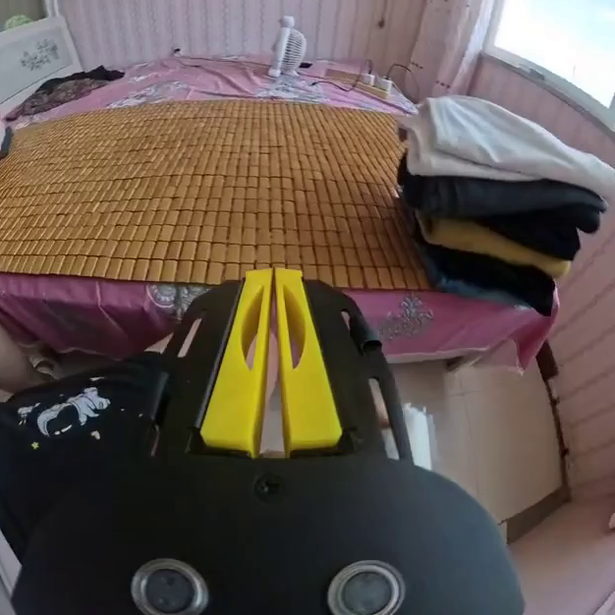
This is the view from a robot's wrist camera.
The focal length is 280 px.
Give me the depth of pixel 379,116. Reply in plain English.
Approximately 94.1 centimetres.
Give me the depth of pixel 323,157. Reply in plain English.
Approximately 67.0 centimetres.
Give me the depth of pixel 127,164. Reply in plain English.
Approximately 55.4 centimetres.
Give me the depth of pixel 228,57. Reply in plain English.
Approximately 132.5 centimetres.
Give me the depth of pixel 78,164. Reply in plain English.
Approximately 53.3 centimetres.
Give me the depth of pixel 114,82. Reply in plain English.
Approximately 98.9 centimetres.
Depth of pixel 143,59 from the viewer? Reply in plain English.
It's 128.4 centimetres away.
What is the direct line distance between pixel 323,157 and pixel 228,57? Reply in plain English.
approx 154.7 centimetres
